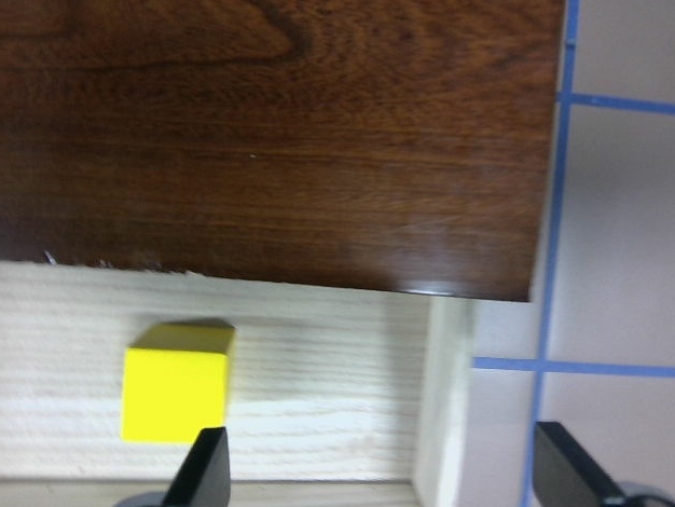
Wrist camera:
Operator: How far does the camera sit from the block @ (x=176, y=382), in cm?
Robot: 26.0
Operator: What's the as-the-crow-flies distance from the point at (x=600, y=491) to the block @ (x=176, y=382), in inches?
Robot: 8.2
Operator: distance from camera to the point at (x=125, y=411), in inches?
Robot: 10.2
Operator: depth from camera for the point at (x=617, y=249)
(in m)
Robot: 0.459
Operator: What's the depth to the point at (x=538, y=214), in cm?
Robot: 22.4
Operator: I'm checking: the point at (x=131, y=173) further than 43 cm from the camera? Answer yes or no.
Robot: No.
